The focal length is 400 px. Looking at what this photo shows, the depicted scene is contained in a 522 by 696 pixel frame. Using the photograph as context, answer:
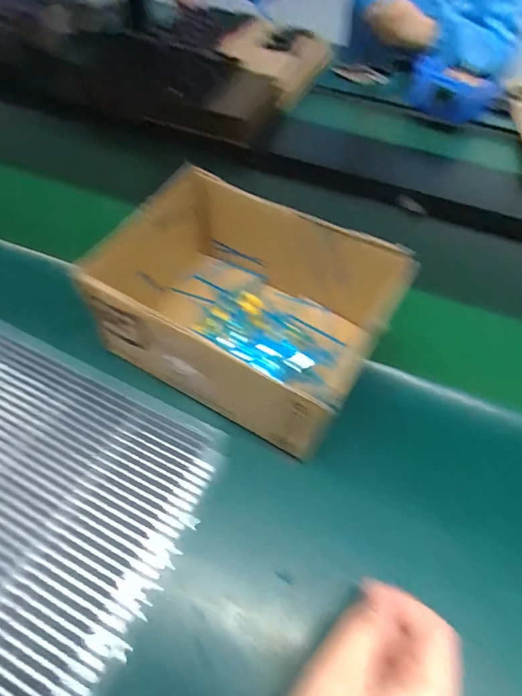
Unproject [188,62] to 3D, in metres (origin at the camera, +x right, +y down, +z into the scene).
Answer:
(-0.110, -0.433, 0.612)

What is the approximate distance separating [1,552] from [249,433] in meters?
0.183

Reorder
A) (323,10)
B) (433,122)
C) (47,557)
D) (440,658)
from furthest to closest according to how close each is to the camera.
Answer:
1. (323,10)
2. (433,122)
3. (47,557)
4. (440,658)

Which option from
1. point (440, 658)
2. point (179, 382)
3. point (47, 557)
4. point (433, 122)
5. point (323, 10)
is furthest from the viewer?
point (323, 10)

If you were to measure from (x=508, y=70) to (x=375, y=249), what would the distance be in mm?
1186

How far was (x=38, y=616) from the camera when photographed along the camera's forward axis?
246 millimetres

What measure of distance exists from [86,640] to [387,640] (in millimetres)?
175

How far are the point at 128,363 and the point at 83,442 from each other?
75 mm

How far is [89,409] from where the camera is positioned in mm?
330

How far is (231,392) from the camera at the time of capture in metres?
0.299

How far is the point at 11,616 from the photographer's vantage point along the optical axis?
0.244m

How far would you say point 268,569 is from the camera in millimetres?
282

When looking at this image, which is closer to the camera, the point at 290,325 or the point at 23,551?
the point at 23,551

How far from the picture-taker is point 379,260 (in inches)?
11.26

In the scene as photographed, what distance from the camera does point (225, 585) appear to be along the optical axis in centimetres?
27.5

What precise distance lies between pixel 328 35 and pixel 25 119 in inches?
34.09

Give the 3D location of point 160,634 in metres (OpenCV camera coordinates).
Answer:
(-0.064, 0.183, 0.258)

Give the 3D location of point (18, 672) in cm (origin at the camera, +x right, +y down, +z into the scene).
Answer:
(-13.9, 18.6, 23.1)

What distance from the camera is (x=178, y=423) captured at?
1.076 feet

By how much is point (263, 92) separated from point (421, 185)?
324 millimetres

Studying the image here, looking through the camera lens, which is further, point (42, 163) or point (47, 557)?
point (42, 163)

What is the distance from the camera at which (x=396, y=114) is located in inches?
31.40

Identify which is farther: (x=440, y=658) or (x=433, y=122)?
(x=433, y=122)
